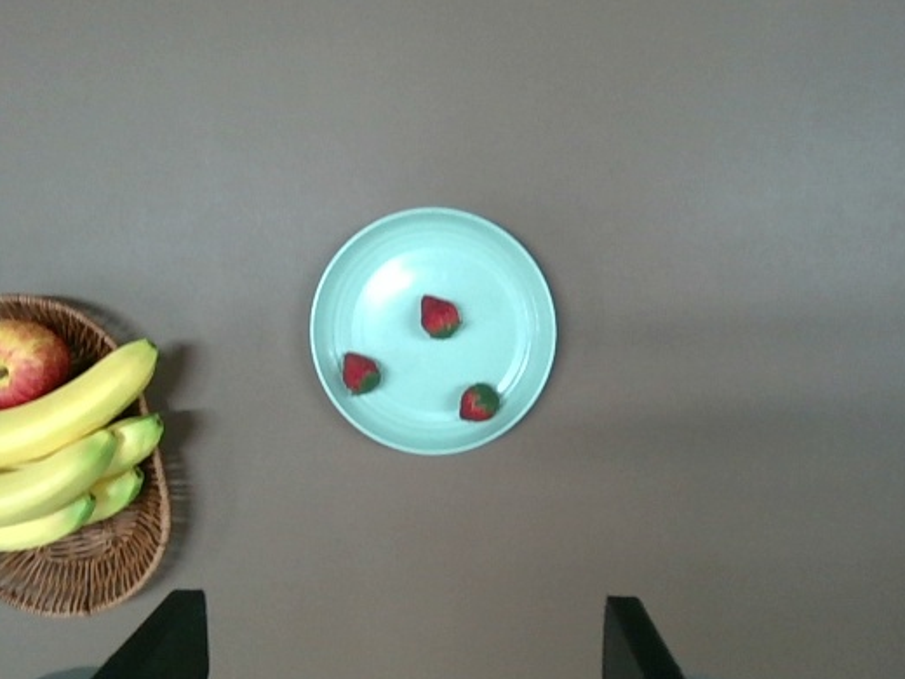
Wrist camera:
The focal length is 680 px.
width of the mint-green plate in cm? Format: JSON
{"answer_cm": 19.9}
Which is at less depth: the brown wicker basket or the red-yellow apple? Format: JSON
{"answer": "red-yellow apple"}
